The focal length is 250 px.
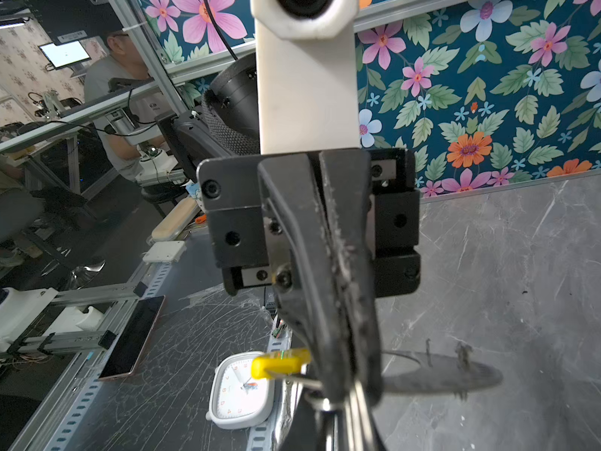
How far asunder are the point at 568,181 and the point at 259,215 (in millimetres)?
748

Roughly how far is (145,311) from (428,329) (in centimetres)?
61.1

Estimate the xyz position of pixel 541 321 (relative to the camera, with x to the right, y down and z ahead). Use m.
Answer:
(0.376, 0.140, 0.356)

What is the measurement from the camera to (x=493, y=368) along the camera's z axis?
332 mm

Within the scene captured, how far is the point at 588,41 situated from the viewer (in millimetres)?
413

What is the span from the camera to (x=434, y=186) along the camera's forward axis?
2.163 ft

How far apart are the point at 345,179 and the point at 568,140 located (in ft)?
2.60

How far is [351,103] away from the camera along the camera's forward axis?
0.11 m

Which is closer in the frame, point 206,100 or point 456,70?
point 206,100

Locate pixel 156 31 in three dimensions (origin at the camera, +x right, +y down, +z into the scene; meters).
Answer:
(-0.279, -0.358, 0.525)

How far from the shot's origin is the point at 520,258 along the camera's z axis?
43.1 centimetres

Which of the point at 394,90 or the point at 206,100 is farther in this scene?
the point at 394,90

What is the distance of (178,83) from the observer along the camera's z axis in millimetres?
565

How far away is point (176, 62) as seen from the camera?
0.55 meters

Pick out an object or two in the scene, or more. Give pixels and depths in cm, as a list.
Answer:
- square white clock [242,390]: 41.0 cm

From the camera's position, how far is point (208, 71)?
0.54 m

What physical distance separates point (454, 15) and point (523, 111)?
0.26m

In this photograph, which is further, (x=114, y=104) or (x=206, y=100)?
(x=114, y=104)
